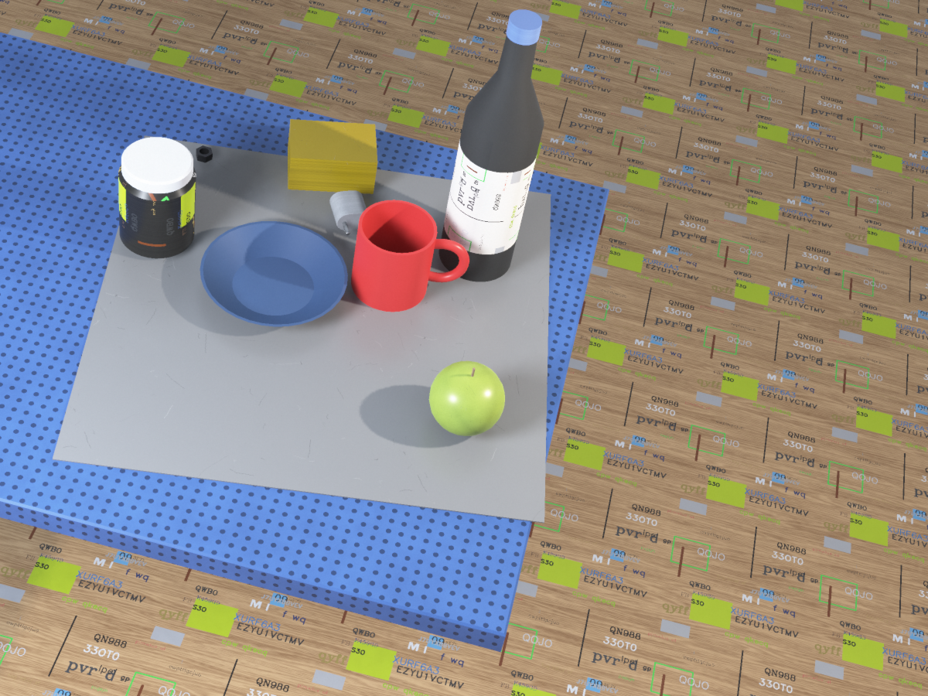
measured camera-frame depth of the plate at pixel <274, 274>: 5 ft.
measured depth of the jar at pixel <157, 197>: 5 ft.
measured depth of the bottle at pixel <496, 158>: 5 ft.
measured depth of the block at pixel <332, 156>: 5 ft.
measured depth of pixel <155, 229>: 5 ft.
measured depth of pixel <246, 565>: 4 ft.
